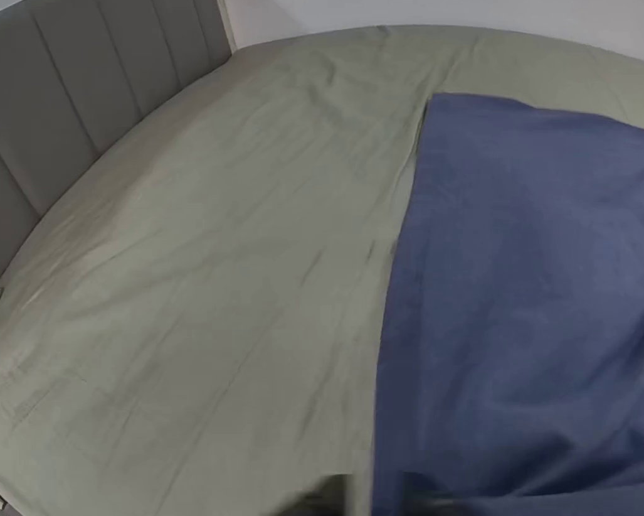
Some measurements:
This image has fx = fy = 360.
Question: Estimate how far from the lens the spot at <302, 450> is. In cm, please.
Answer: 15.3 centimeters

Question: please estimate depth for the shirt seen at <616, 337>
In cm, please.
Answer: 15.6 centimeters

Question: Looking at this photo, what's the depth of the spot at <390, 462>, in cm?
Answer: 14.0 centimeters

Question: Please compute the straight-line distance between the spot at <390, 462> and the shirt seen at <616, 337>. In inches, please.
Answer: 6.0 inches

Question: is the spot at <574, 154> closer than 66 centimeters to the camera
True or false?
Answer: True

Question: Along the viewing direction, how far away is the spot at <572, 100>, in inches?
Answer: 15.7 inches

